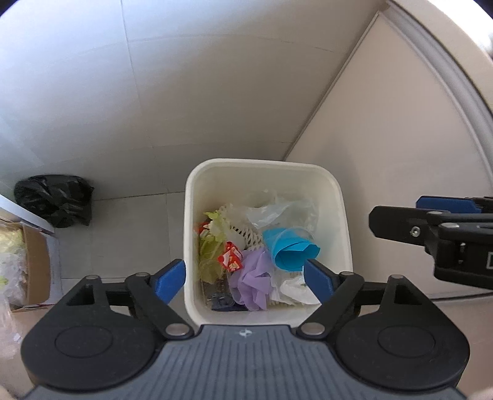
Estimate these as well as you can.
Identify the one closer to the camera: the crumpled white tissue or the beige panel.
The beige panel is nearer.

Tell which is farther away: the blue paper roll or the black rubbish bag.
Farther: the black rubbish bag

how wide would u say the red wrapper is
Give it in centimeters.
About 3.5 cm, judging by the image.

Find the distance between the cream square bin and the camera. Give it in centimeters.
Approximately 29.6 cm.

